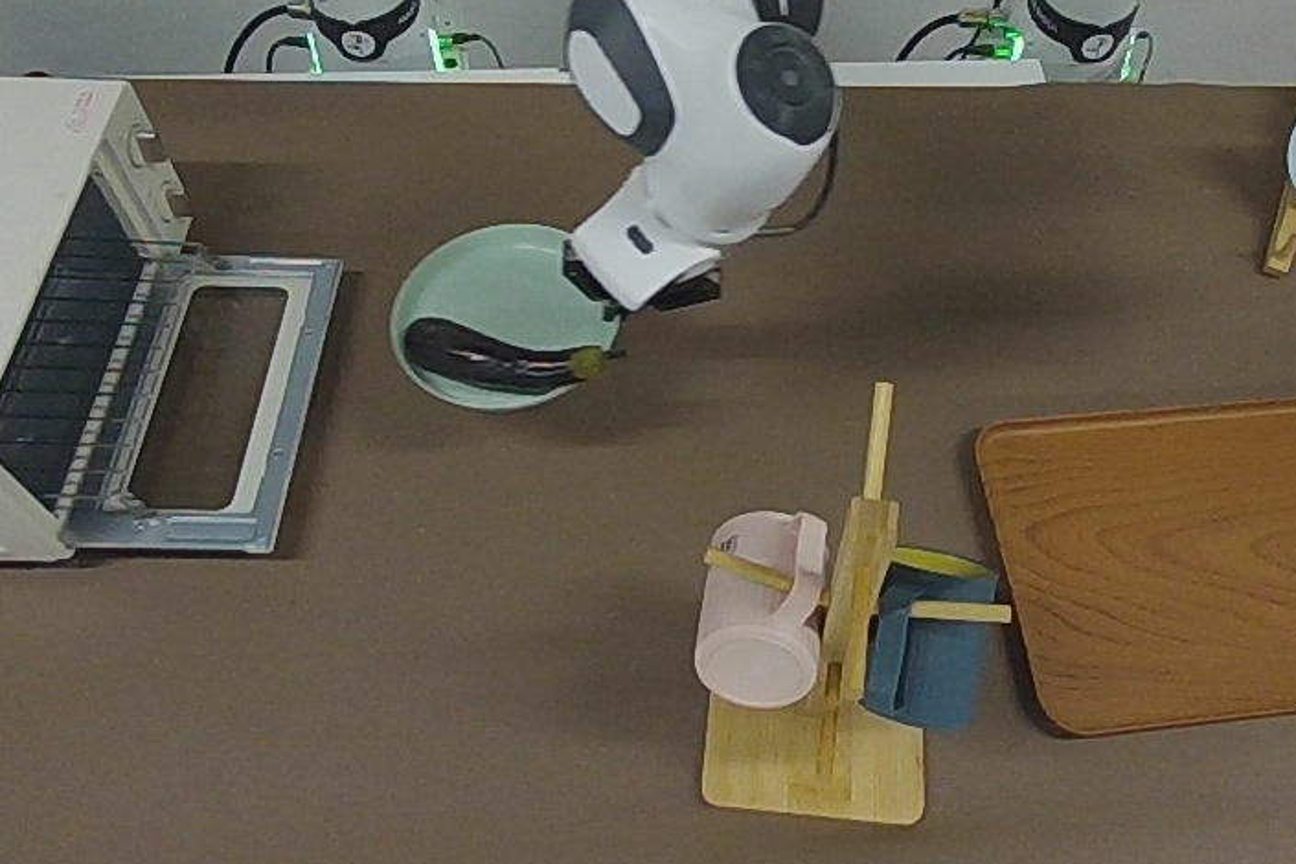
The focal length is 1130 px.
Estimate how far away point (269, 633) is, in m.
0.88
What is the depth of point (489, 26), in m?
1.95
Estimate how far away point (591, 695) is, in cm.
86.0
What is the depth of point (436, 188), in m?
1.15
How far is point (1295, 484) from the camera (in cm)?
96.6
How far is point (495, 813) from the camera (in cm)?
81.0
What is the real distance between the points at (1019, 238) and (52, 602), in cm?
91.1
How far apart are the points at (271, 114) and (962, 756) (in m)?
0.93
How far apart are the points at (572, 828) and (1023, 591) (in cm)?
38.8
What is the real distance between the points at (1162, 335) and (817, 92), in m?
0.57
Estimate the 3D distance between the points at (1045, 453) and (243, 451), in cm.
68.4
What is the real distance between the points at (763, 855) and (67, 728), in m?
0.52
